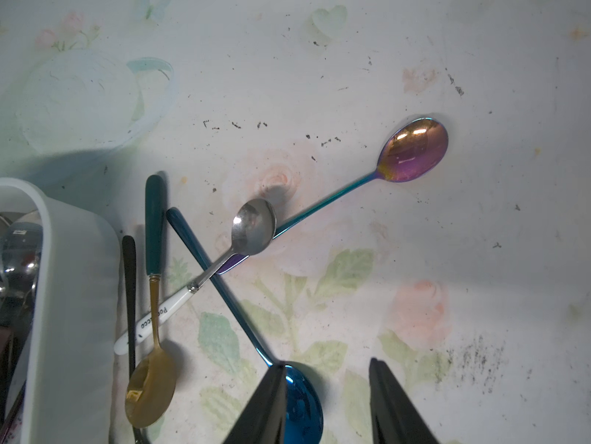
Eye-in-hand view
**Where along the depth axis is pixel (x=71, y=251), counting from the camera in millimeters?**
Depth: 197 millimeters.

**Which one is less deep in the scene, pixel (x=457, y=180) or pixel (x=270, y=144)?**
That's pixel (x=457, y=180).

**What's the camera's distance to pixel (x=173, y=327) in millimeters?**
Somewhere near 223 millimeters.

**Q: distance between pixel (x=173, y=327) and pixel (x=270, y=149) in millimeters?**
About 168 millimeters, straight-line.

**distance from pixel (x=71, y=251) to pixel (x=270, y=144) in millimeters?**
Just about 167 millimeters.

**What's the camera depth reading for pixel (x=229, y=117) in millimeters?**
249 millimeters, roughly.

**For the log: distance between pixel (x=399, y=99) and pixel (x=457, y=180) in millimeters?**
I get 82 millimeters.

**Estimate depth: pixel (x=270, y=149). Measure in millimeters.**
About 232 millimeters.

